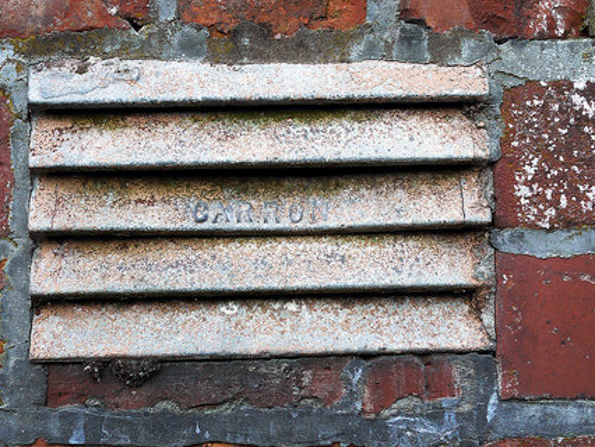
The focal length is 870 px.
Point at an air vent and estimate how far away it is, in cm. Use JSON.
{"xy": [256, 211], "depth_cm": 43.6}
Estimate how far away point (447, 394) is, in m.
0.437
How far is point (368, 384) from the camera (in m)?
0.436
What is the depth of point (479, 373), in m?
0.437
